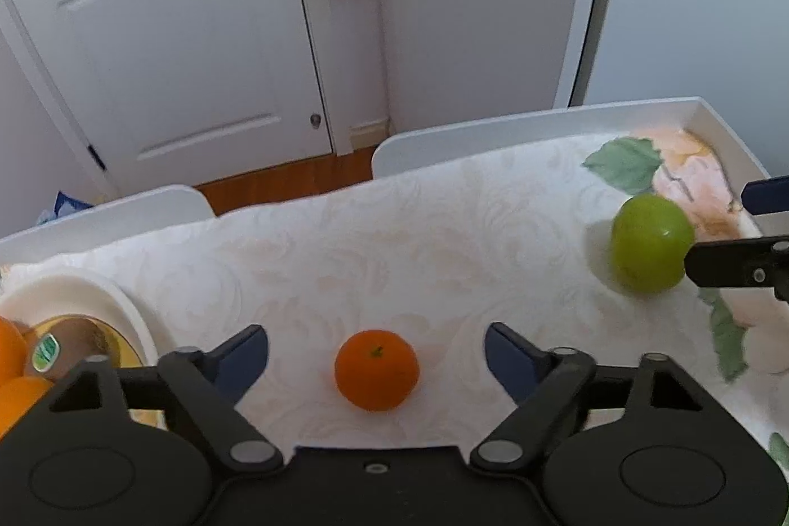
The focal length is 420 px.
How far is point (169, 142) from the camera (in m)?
1.170
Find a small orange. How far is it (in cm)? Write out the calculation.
Pixel: (375, 377)
Edges: (334, 371), (419, 371)
Apparent span = 419 − 334 = 85 px
Physical span ≈ 3.7 cm
Distance = focal length × physical span ÷ apparent span = 420 × 3.7 ÷ 85 = 18.3 cm
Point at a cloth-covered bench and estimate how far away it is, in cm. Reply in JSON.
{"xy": [382, 241], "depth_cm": 23.8}
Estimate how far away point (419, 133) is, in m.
0.240
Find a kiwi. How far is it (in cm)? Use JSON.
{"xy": [70, 347], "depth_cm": 16.5}
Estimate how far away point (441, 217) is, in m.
0.244
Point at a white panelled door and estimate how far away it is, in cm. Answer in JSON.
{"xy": [157, 16], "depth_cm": 84.7}
